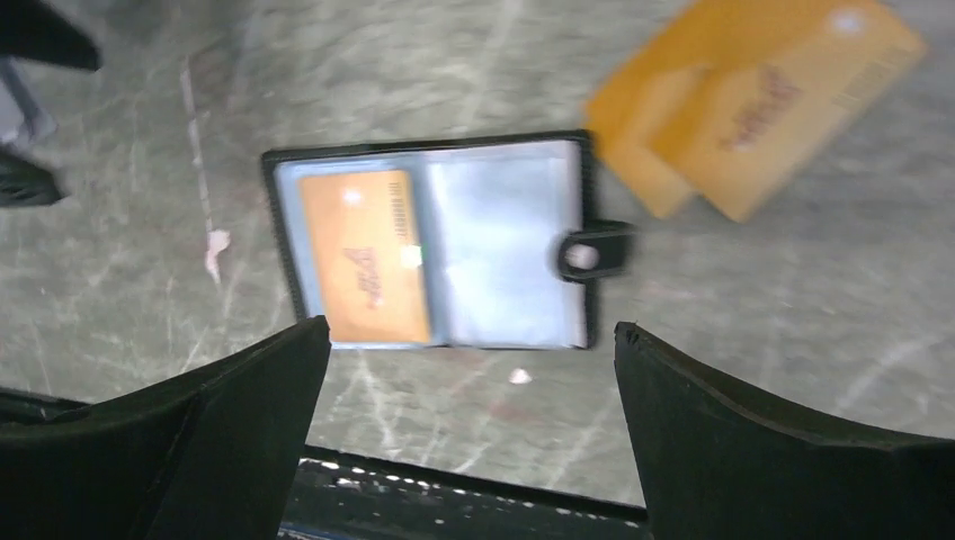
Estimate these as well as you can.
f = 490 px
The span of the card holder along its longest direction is 16.7 centimeters.
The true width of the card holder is 9.9 centimeters.
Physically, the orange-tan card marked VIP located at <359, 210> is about 8.6 centimeters in length.
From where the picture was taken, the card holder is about 22.7 centimeters away.
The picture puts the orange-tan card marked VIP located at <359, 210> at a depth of 22.6 centimeters.
